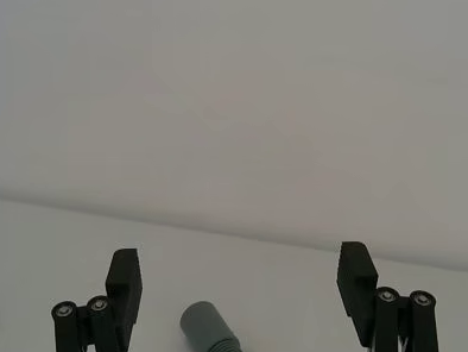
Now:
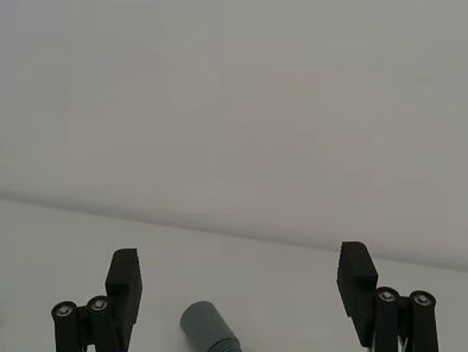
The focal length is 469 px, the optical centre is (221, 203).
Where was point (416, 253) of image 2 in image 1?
[415, 253]
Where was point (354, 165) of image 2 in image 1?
[352, 165]
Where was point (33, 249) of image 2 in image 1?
[29, 252]
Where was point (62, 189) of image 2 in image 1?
[57, 191]
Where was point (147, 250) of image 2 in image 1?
[147, 250]
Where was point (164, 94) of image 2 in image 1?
[160, 94]
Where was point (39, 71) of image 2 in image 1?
[33, 72]
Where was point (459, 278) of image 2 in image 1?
[458, 278]
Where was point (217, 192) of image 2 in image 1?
[215, 192]
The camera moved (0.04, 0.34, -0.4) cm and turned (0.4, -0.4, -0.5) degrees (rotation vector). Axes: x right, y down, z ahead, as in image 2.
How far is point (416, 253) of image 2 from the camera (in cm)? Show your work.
In image 1: (415, 253)
Lens distortion: small
Corrected for the turn = (415, 253) rotated by (-0.4, 0.4, 0.5) degrees = (419, 258)
Parallax in y = 258 - 253 = 5 px, too small to triangulate
Depth by eye ≈ 41.9 cm
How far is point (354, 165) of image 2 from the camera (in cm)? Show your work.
In image 1: (352, 165)
Lens distortion: small
Corrected for the turn = (352, 165) rotated by (-0.4, 0.4, 0.5) degrees = (356, 169)
Parallax in y = 169 - 165 = 4 px, too small to triangulate
Depth by eye ≈ 39.1 cm
